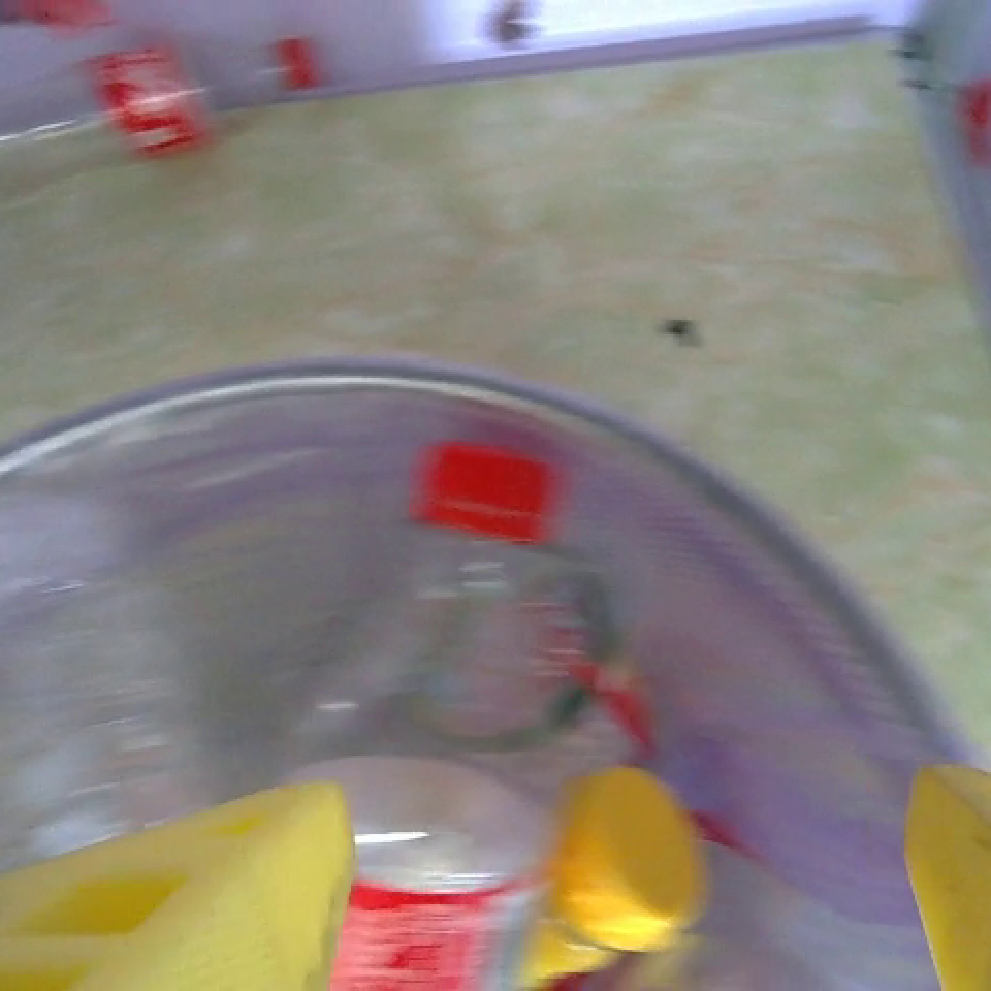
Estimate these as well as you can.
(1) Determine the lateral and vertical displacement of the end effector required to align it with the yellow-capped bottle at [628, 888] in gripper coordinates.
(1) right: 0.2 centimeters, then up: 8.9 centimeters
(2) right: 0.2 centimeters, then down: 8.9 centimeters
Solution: 2
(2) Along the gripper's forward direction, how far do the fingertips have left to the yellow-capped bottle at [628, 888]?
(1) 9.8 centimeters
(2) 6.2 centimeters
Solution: 2
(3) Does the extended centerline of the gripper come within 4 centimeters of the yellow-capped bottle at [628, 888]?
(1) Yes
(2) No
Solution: 2
